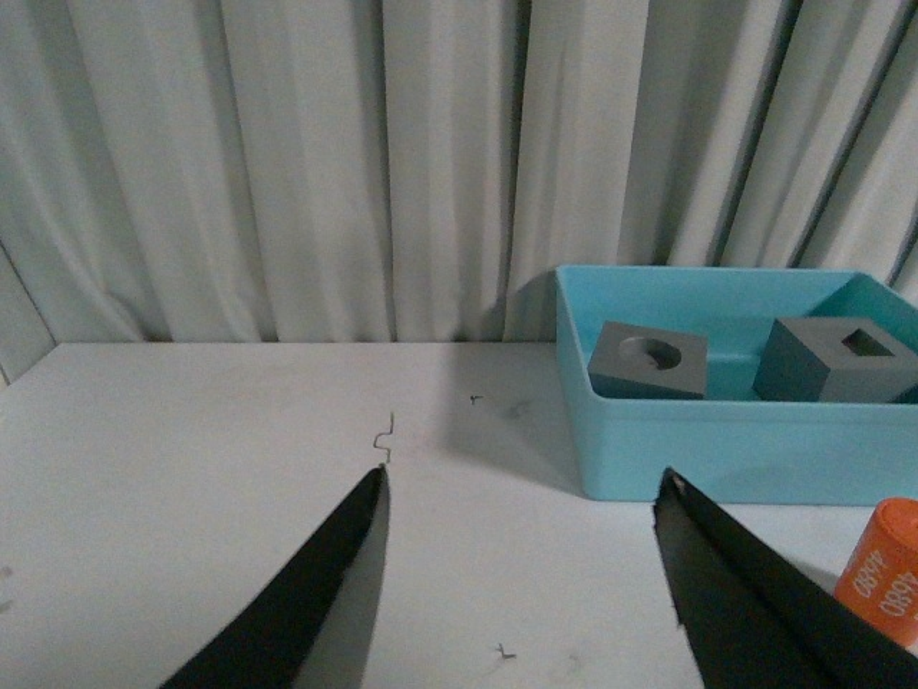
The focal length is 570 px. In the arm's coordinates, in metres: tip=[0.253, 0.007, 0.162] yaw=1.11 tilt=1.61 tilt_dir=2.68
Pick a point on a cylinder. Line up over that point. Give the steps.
Cylinder: pixel (885, 570)
Where the gripper would land: below the picture
Gap right in the picture ≈ 0.238 m
Gap up in the picture ≈ 0.147 m
Picture right, in the arm's axes = (cos(yaw), sin(yaw)) = (cos(1.11), sin(1.11)) = (0.445, 0.896)
Picture up, in the arm's axes = (-sin(yaw), cos(yaw)) = (-0.896, 0.445)
Move = gap right × picture right + gap up × picture up = 0.238 × (0.445, 0.896) + 0.147 × (-0.896, 0.445) = (-0.026, 0.279) m
New position = tip + move = (0.253, 0.007) + (-0.026, 0.279) = (0.227, 0.286) m
Distance to move = √((-0.026)² + 0.279²) = 0.280 m
Lined up to begin with (within 0.02 m)? 0.280 ≥ 0.02, so no
